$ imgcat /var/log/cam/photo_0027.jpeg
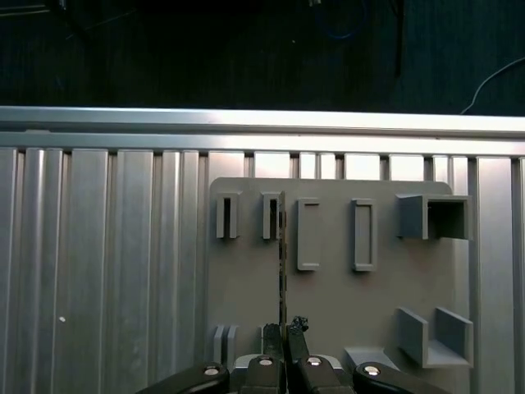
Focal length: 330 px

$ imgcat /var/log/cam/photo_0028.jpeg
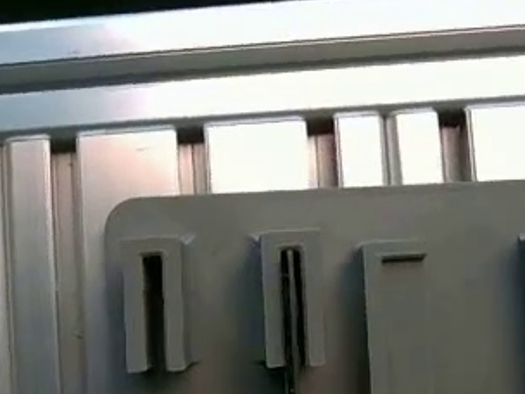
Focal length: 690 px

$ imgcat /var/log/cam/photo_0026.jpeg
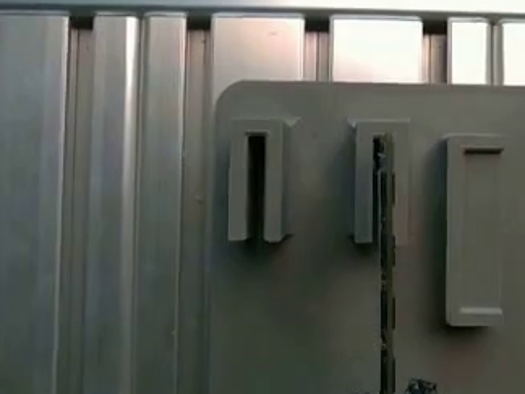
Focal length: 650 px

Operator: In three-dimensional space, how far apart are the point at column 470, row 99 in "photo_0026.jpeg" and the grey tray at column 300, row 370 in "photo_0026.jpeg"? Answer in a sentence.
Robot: As the crow flies, the point at column 470, row 99 in "photo_0026.jpeg" to the grey tray at column 300, row 370 in "photo_0026.jpeg" is 10.3 cm.
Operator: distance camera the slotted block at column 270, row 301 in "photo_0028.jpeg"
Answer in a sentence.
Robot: The range from the camera to the slotted block at column 270, row 301 in "photo_0028.jpeg" is 17.5 cm.
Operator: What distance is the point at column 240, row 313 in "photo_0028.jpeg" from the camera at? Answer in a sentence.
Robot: The camera is separated from the point at column 240, row 313 in "photo_0028.jpeg" by 19.7 cm.
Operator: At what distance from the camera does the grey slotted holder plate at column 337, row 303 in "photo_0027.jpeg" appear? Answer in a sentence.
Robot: The grey slotted holder plate at column 337, row 303 in "photo_0027.jpeg" lies at roughly 27.3 cm from the camera.
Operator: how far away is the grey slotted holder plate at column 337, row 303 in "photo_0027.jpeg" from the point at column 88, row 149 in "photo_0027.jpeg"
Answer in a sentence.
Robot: In the real scene, the point at column 88, row 149 in "photo_0027.jpeg" and the grey slotted holder plate at column 337, row 303 in "photo_0027.jpeg" are separated by 24.9 cm, point to point.
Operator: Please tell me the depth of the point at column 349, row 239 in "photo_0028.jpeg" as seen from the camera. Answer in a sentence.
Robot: The scene depth at the point at column 349, row 239 in "photo_0028.jpeg" is 20.1 cm.
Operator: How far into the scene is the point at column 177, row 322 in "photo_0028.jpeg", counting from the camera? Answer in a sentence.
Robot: From the lens, the point at column 177, row 322 in "photo_0028.jpeg" is about 17.2 cm away.
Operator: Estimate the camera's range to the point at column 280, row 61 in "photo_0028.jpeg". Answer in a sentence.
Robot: As far as I can tell, the point at column 280, row 61 in "photo_0028.jpeg" is 21.5 cm from the camera.
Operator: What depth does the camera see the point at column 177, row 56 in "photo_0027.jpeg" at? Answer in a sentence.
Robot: The z-distance from the camera to the point at column 177, row 56 in "photo_0027.jpeg" is 112.1 cm.
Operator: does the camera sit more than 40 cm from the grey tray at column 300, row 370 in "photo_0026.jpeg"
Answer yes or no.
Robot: no
